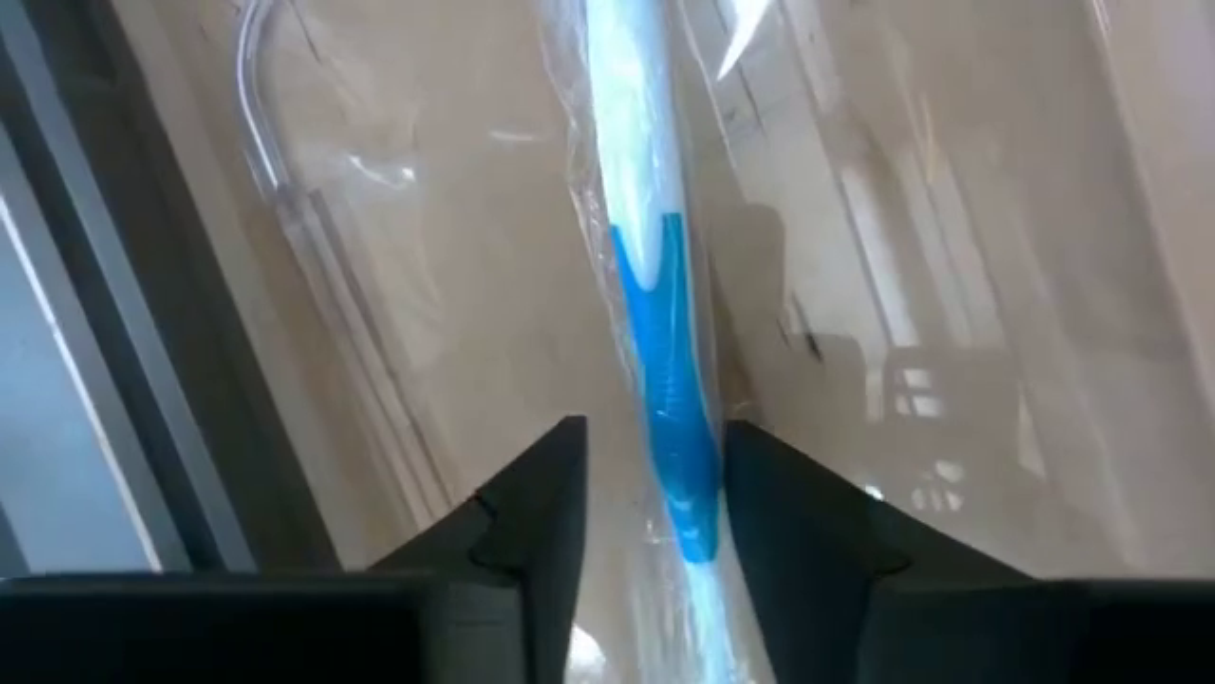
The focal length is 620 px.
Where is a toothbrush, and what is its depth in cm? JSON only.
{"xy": [627, 40], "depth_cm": 9.6}
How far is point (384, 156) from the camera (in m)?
0.126
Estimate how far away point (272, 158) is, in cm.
13.0
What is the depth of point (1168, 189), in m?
0.103
